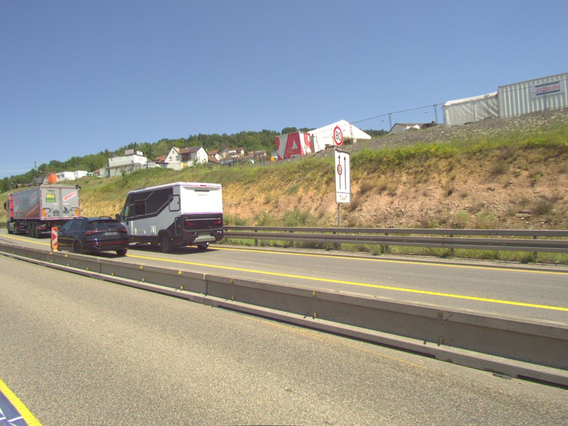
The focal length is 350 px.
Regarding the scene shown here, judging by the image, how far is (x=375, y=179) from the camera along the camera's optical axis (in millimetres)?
19850

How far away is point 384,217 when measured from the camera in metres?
16.9

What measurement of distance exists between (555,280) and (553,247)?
2.13 metres

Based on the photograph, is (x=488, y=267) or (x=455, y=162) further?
(x=455, y=162)

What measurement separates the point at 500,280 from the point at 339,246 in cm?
623

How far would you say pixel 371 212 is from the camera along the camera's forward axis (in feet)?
58.1

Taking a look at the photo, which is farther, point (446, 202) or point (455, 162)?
point (455, 162)

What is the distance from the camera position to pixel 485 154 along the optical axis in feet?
56.7

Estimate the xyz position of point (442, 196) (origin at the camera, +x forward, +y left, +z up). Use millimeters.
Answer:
(16743, -7311, 746)

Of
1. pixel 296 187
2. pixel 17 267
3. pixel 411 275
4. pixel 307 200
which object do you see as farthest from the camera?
pixel 296 187

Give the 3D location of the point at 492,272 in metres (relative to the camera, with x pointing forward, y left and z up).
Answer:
(8.67, -4.95, -1.37)

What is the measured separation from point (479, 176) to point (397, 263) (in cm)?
903

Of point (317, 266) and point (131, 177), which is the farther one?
point (131, 177)

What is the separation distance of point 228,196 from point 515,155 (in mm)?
12796

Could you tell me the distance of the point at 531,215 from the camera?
13489mm

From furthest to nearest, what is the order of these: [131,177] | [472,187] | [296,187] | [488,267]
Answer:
[131,177], [296,187], [472,187], [488,267]

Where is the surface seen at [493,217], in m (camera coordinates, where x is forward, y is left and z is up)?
(13.72, -7.88, -0.18)

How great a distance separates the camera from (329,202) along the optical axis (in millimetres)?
20135

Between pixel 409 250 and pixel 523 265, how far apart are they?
3.25 meters

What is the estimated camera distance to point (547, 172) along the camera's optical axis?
1491 cm

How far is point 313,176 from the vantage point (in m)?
23.3

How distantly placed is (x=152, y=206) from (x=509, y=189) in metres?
14.9

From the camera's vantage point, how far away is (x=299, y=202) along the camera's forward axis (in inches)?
846
